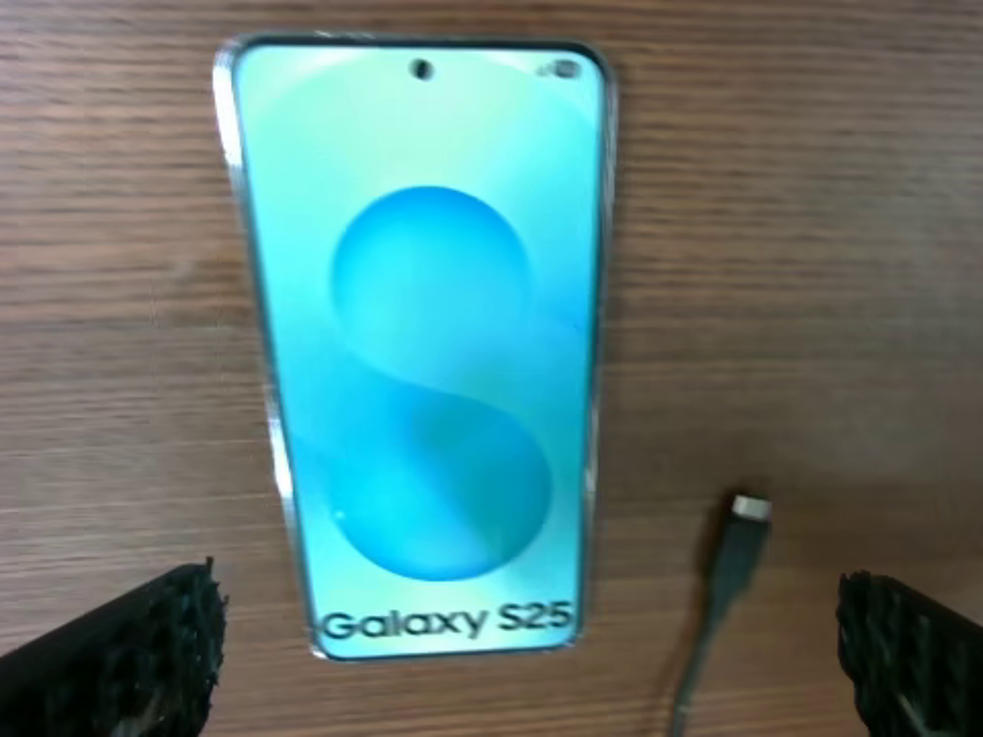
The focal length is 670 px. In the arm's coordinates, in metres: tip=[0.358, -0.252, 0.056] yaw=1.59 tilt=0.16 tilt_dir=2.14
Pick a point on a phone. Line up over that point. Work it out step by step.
Phone: at (422, 146)
Where the gripper would land: (504, 426)
Gap right in the image ≈ -0.015 m
Gap up in the image ≈ 0.060 m
Image right, in the arm's axes = (cos(yaw), sin(yaw)) = (cos(1.59), sin(1.59)) = (-0.019, 1.000)
Image up, in the arm's axes = (-sin(yaw), cos(yaw)) = (-1.000, -0.019)
Move = gap right * image right + gap up * image up = -0.015 * (-0.019, 1.000) + 0.060 * (-1.000, -0.019) = (-0.060, -0.016) m
New position = tip + move = (0.358, -0.252) + (-0.060, -0.016) = (0.298, -0.268) m
Distance to move = sqrt((-0.060)^2 + (-0.016)^2) = 0.062 m
Already lined up (within 0.02 m)? 0.062 >= 0.02, so no
